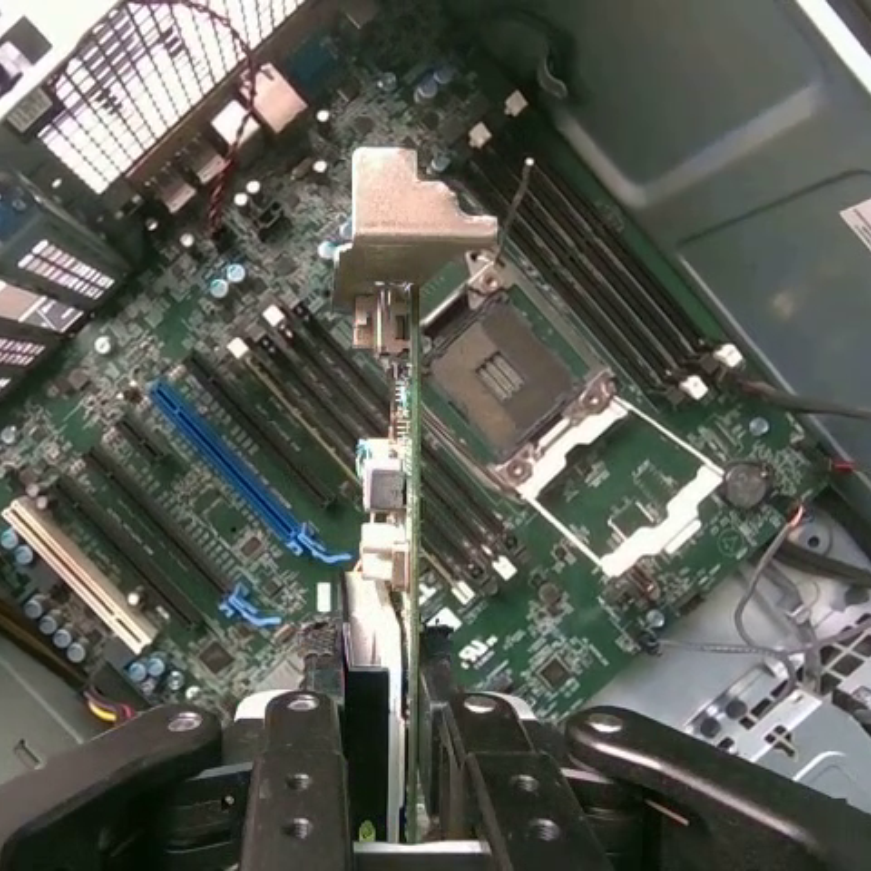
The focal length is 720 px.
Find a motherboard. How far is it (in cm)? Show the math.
Location: (178, 463)
Opposite edges: (125, 677), (620, 213)
Apparent size = sqrt((620 - 125)^2 + (677 - 213)^2) = 678 px
Real size: about 30.6 cm
Distance = focal length * real size / apparent size = 720 * 30.6 / 678 = 32.5 cm
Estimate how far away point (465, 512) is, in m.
0.324
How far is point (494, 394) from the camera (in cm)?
32.1
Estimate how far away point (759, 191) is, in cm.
24.6
